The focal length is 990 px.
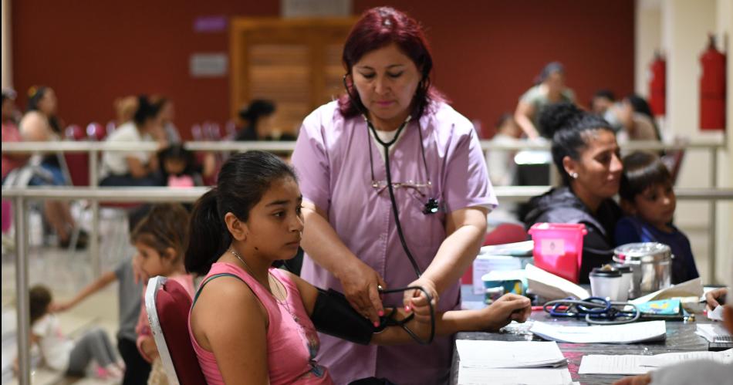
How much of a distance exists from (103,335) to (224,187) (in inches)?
99.1

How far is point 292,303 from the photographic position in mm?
2027

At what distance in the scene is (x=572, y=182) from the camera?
2.85m

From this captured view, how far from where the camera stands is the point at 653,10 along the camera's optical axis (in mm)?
11328

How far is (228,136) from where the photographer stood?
11.5 metres

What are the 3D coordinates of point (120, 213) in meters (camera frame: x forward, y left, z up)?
(7.20, 1.79, -0.15)

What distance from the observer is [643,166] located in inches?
117

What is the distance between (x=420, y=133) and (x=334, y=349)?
55cm

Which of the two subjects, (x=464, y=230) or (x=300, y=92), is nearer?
(x=464, y=230)

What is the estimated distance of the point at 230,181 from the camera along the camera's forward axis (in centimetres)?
193

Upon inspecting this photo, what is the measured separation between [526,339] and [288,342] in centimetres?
51

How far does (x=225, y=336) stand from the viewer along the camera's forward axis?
175 centimetres

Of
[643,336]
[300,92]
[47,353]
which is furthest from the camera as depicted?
[300,92]

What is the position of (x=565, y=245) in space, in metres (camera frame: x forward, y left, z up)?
(2.54, -0.51, -0.14)

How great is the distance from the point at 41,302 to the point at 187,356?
228 centimetres

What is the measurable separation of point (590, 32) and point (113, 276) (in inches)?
359

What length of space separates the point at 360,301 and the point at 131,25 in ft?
36.5

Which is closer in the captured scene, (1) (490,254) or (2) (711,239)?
(1) (490,254)

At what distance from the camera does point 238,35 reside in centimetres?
1223

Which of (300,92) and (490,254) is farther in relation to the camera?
(300,92)

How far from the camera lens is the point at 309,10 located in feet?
40.1

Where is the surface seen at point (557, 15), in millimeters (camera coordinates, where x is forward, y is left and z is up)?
(11828, -2287, 2116)

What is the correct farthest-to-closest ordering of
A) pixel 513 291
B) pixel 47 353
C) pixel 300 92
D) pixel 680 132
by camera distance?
1. pixel 300 92
2. pixel 680 132
3. pixel 47 353
4. pixel 513 291
